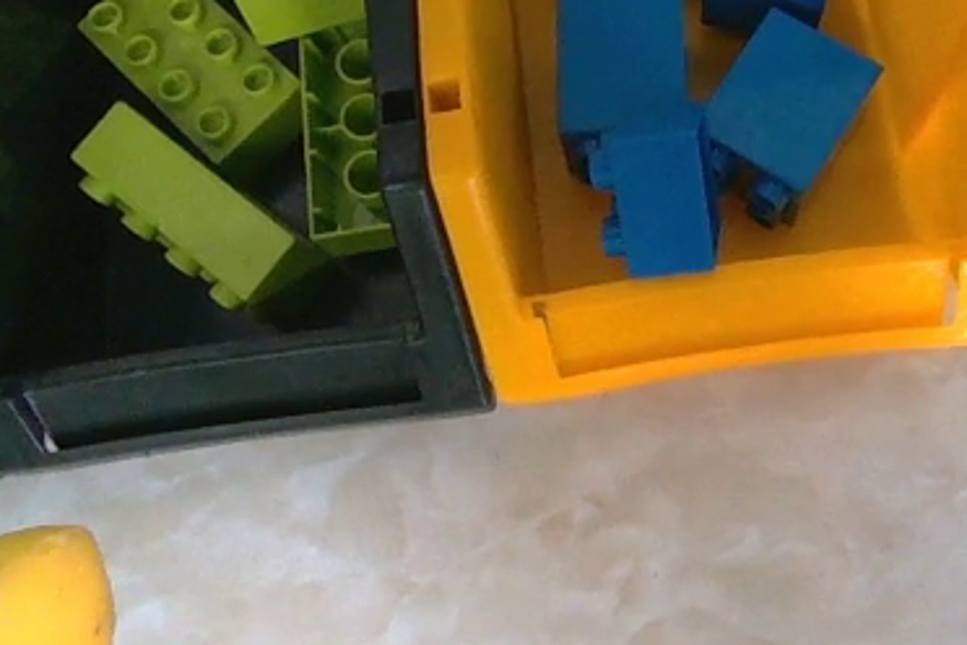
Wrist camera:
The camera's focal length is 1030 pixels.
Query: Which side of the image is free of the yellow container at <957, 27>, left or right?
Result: left
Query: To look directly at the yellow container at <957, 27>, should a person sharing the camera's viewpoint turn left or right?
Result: right
